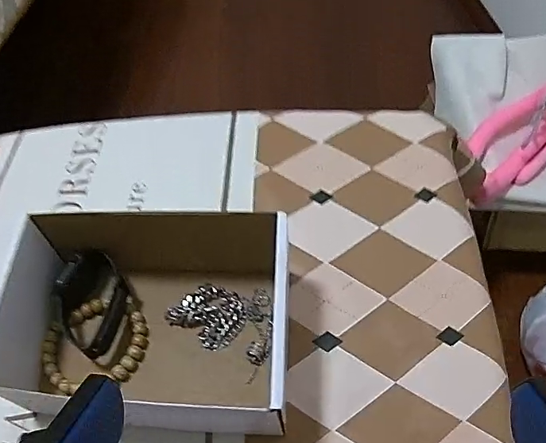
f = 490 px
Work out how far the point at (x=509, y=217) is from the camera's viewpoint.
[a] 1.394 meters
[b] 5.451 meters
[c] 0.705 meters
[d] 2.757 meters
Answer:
c
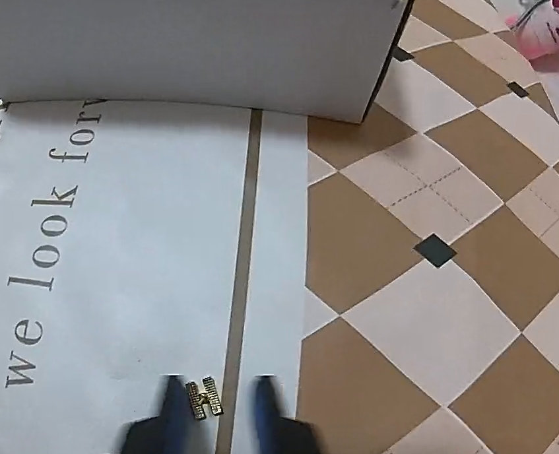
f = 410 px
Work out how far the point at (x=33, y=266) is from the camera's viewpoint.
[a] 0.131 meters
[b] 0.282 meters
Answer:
a
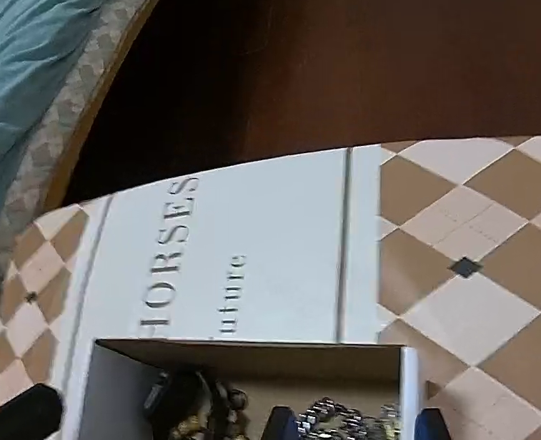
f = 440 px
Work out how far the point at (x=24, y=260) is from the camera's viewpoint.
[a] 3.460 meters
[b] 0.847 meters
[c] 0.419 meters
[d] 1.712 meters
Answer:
c
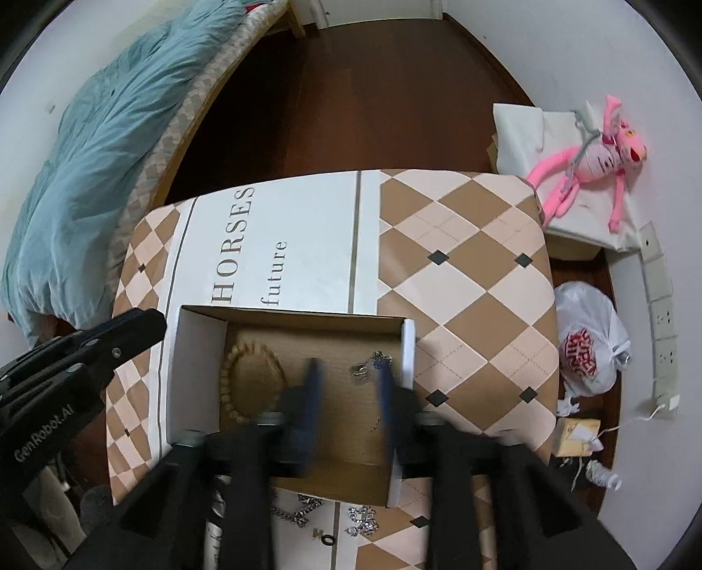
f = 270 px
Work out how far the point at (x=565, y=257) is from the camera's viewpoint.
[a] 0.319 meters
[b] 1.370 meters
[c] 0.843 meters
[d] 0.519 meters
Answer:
d
